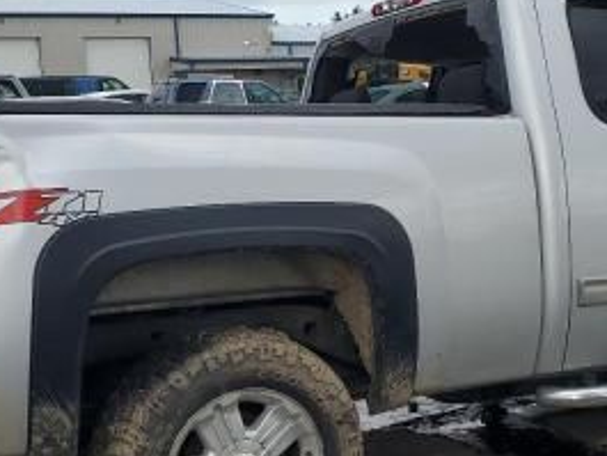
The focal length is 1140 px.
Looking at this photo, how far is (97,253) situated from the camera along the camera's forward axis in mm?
3175

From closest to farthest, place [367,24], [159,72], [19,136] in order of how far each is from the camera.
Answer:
[19,136] < [367,24] < [159,72]

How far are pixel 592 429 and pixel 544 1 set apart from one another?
2101mm

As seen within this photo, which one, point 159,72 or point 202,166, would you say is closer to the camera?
point 202,166

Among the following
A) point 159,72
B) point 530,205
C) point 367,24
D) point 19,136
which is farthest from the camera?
point 159,72

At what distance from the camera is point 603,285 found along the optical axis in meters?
3.96

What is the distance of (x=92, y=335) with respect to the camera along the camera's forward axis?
356cm

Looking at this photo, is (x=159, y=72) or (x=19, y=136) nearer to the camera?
(x=19, y=136)

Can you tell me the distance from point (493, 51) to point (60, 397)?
6.34ft

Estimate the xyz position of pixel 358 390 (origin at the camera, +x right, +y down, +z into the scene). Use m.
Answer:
(0.19, 0.57, 4.01)

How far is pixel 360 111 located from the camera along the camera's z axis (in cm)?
369

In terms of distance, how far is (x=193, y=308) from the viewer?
365cm

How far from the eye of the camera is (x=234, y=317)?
3743mm

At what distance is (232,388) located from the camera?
344cm

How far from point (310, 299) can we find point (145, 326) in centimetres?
58

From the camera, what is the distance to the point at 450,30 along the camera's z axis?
4.39 metres

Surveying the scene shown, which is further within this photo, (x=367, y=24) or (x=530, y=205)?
(x=367, y=24)

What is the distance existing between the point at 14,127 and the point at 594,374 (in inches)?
90.3

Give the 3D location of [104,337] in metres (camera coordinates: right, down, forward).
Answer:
(-0.61, 0.34, 3.57)

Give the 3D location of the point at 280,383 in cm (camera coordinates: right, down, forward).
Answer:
(-7, 48, 349)

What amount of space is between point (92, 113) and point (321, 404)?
43.5 inches

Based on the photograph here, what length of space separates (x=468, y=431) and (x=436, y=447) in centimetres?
27

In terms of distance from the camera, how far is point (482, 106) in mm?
4024
